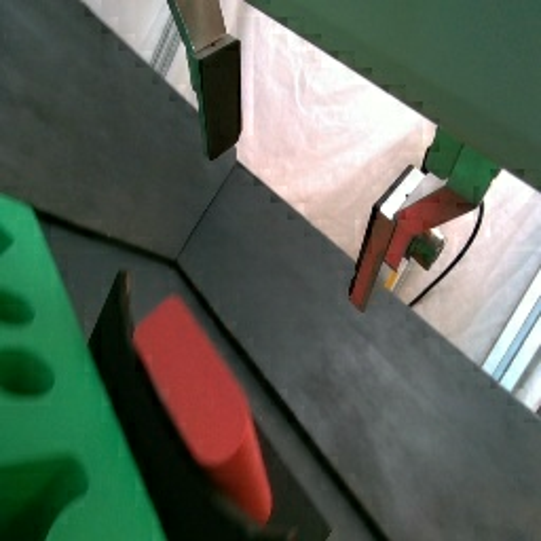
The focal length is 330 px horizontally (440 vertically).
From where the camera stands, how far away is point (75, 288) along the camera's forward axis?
27.9 centimetres

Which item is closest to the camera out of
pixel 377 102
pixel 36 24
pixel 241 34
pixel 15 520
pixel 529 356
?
pixel 15 520

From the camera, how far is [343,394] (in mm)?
357

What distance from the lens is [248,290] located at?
0.437 metres

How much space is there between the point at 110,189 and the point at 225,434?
338 millimetres

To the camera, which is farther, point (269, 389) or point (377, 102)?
point (377, 102)

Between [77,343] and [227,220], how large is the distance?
14.90 inches

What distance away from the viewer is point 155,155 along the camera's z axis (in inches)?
17.82

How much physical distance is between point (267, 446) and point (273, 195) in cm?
38.2

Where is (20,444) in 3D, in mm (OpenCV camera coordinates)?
(-74, 39, 99)

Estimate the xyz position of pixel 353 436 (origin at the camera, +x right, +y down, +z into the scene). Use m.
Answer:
(0.090, 0.124, 0.331)

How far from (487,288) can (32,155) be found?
22.64 inches

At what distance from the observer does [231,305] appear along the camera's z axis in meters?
0.423

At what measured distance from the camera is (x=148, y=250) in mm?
429

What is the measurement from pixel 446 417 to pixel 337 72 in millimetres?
538

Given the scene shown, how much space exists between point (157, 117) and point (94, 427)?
16.15 inches

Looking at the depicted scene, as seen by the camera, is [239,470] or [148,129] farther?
[148,129]

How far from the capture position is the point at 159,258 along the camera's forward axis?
44.7 centimetres

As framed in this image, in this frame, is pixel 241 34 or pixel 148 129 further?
pixel 241 34

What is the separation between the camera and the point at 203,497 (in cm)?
11.7

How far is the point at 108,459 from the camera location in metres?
0.115

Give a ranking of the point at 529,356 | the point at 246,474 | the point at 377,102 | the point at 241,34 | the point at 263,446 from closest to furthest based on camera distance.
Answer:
the point at 246,474 → the point at 263,446 → the point at 529,356 → the point at 377,102 → the point at 241,34

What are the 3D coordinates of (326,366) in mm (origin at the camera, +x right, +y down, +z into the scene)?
(70, 80, 375)
